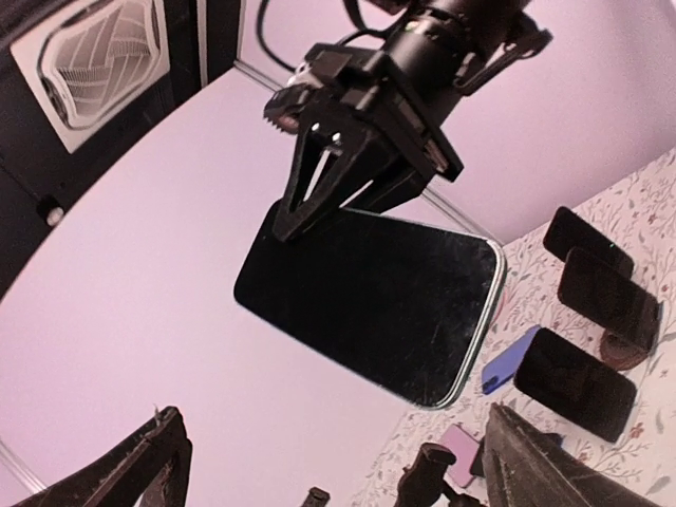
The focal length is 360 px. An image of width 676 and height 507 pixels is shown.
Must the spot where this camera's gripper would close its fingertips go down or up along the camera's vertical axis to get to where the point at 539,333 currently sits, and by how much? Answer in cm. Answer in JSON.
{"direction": "down", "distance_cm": 3.4}

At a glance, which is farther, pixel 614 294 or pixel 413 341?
pixel 614 294

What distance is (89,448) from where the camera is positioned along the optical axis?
0.58 meters

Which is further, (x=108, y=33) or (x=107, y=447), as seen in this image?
(x=108, y=33)

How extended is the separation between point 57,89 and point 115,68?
414 mm

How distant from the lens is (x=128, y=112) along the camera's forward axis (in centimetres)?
225.7

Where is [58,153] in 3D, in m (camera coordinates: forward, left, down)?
(1.953, 1.927, -0.664)

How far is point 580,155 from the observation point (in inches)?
23.69

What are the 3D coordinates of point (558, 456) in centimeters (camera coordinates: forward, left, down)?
(6.1, -5.0, 4.7)

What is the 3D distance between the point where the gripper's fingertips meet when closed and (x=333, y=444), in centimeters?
73.6

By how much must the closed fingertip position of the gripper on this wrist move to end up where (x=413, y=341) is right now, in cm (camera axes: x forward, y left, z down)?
(4.2, -3.0, -1.6)

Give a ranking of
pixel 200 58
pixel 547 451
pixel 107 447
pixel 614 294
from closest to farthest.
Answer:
pixel 547 451
pixel 614 294
pixel 107 447
pixel 200 58

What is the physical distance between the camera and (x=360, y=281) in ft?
0.52

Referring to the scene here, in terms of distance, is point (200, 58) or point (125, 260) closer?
point (125, 260)

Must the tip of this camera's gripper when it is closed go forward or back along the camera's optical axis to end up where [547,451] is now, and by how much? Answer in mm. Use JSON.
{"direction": "back", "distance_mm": 30}

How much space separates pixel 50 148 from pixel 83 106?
417mm

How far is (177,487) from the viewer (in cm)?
8.2

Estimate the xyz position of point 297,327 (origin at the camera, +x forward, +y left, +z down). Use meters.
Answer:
(0.174, 0.018, 0.039)

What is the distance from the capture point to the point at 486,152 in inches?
29.76

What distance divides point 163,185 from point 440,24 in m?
0.82

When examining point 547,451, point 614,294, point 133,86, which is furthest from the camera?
point 133,86

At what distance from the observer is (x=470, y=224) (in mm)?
964

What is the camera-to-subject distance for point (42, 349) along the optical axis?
622mm

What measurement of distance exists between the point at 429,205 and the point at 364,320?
87.2cm

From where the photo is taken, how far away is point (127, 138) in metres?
2.46

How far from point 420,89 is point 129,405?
80.1 cm

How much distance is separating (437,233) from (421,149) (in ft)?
0.18
